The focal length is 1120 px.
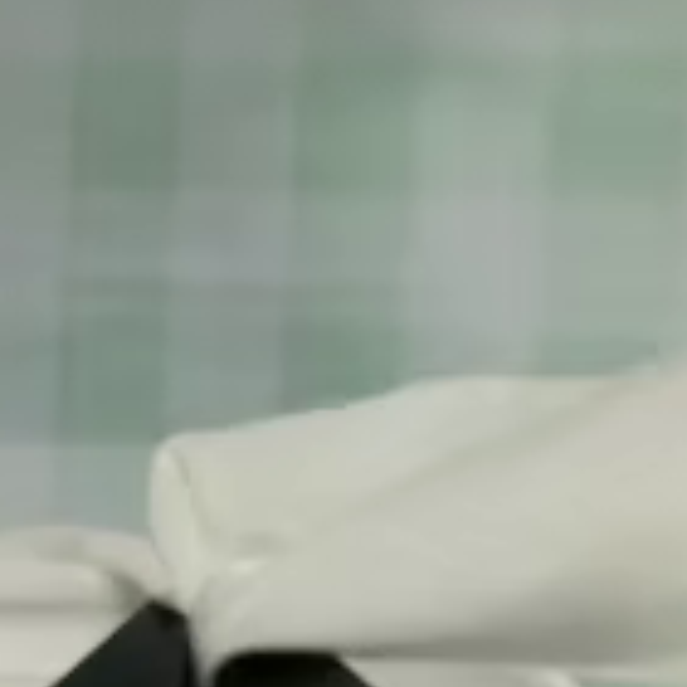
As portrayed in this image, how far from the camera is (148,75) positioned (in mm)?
381

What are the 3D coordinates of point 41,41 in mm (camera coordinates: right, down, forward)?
(-105, -106, 386)

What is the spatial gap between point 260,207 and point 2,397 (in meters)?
0.111

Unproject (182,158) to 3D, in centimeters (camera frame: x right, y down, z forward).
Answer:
(-5.4, -6.3, 37.7)

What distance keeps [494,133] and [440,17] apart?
0.042 meters

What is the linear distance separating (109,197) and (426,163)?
0.107m

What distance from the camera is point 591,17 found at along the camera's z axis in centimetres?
36.4

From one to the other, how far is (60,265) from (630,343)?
18.9 cm

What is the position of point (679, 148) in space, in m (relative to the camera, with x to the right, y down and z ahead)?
(0.101, -0.059, 0.359)

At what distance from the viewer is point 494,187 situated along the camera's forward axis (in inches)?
14.44

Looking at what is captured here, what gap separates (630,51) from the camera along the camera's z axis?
1.187 ft

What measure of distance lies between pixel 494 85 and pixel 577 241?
0.056 meters

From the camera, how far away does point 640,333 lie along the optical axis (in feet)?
1.181

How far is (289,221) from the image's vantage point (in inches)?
14.67

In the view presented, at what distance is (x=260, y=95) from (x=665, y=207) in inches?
5.22

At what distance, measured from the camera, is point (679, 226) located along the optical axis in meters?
0.360

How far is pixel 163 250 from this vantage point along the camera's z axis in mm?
377

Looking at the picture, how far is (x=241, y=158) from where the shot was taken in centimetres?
37.5
